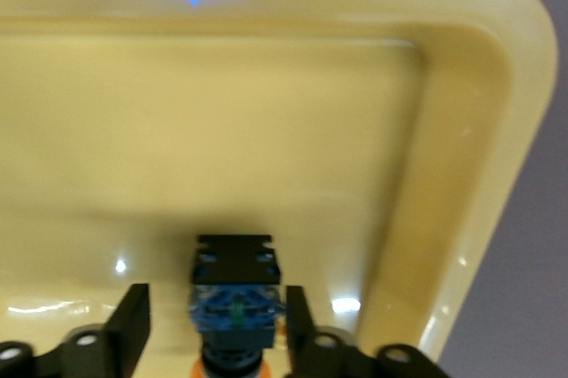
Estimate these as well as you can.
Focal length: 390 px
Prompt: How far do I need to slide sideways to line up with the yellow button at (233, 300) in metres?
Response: right by 0.006

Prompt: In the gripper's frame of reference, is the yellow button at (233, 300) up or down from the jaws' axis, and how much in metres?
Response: up by 0.008

